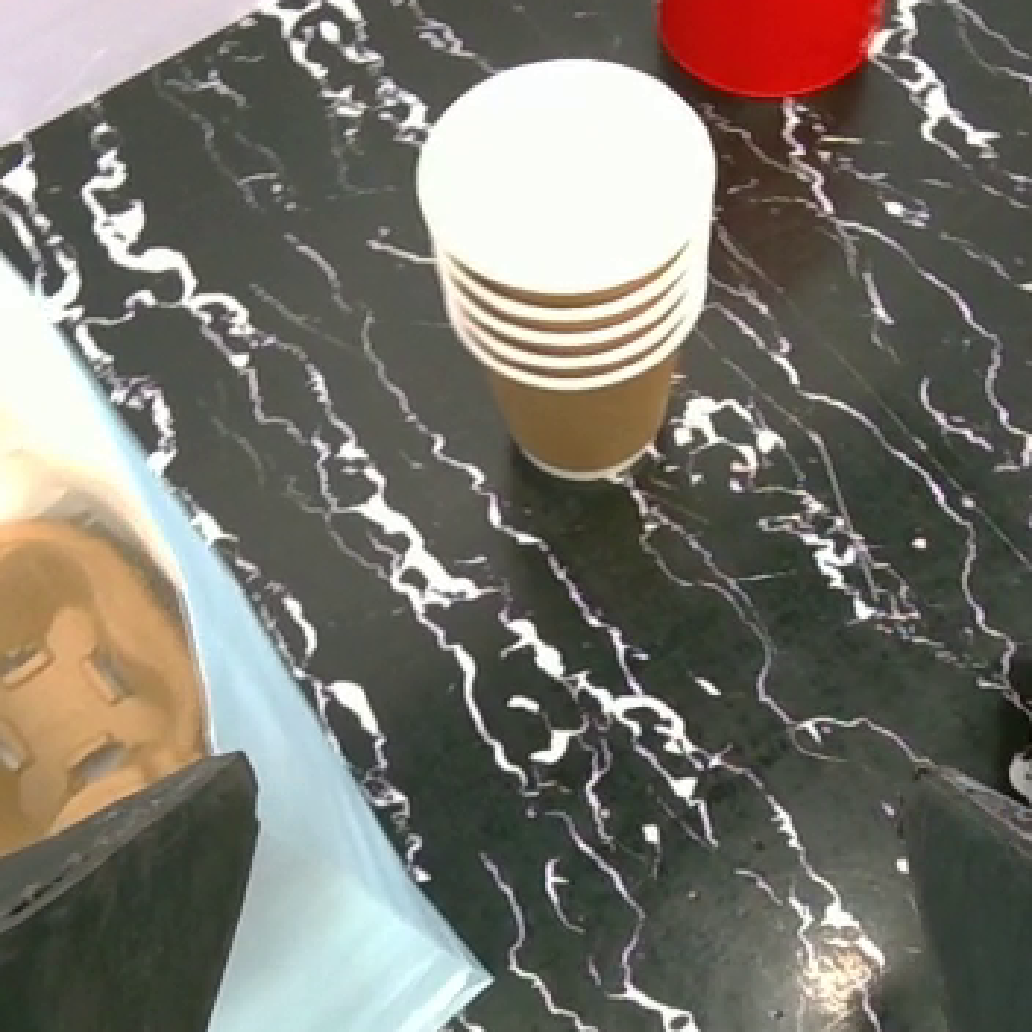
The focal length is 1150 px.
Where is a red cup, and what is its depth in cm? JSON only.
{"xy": [766, 13], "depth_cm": 48.9}
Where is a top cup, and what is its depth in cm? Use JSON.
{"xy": [570, 174], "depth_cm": 34.3}
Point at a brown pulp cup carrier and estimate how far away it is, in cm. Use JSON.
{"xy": [16, 687], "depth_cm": 40.1}
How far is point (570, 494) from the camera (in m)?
0.462
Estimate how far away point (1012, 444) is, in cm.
46.1
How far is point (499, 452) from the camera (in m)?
0.470
